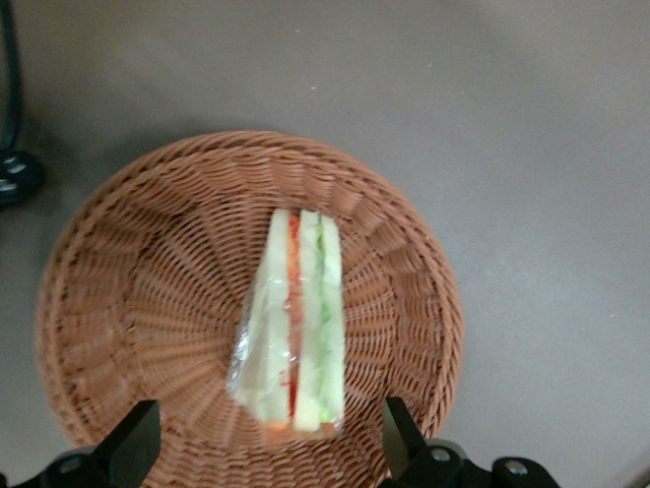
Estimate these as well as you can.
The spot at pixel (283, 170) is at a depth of 27.7 cm.
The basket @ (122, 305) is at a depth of 29.6 cm.
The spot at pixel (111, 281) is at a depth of 28.4 cm.
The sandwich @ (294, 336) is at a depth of 25.6 cm.
